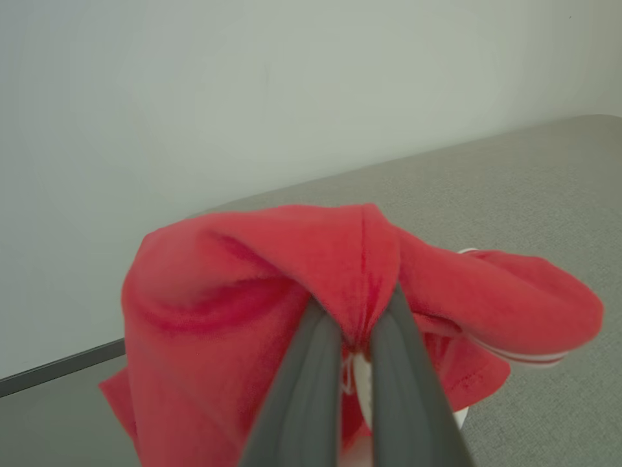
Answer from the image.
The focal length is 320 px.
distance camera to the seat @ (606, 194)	0.390 meters
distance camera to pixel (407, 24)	0.387 meters
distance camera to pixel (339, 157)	0.504 meters
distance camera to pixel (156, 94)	0.382 meters
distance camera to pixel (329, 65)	0.405 meters
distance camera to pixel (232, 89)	0.398 meters
